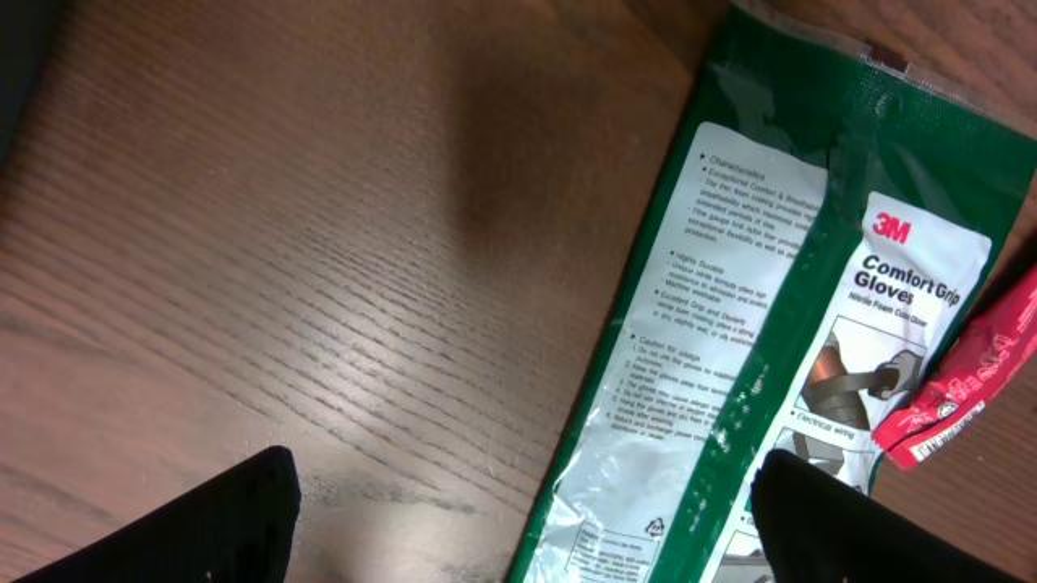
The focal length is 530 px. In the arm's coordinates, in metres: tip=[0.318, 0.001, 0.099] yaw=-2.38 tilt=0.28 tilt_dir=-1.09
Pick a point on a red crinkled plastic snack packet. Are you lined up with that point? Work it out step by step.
Red crinkled plastic snack packet: pixel (992, 350)
Where the gripper would land: (497, 327)
Offset right in the picture ≈ 0.191 m
Offset up in the picture ≈ -0.007 m
Picture right, in the arm's axes = (cos(yaw), sin(yaw)) = (cos(-2.38), sin(-2.38)) = (-0.724, -0.690)
Picture up, in the arm's axes = (-sin(yaw), cos(yaw)) = (0.690, -0.724)
Move = offset right · picture right + offset up · picture up = 0.191 · (-0.724, -0.690) + (-0.007) · (0.690, -0.724) = (-0.143, -0.127) m
New position = tip + move = (0.318, 0.001) + (-0.143, -0.127) = (0.175, -0.126) m
Length of the move = √((-0.143)² + (-0.127)²) = 0.191 m
Lined up (within 0.02 m)? 0.191 ≥ 0.02, so no
